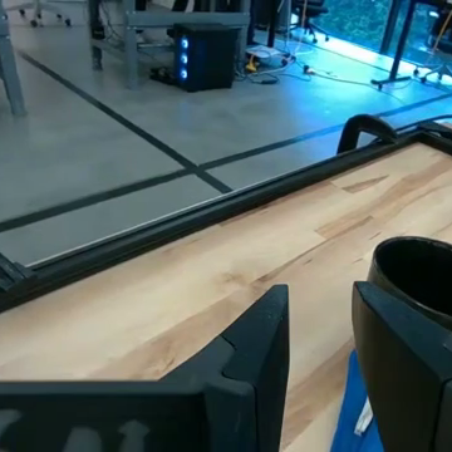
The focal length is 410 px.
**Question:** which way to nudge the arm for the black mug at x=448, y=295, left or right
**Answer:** right

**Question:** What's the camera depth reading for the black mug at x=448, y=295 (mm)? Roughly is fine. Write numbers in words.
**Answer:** three hundred forty-eight millimetres

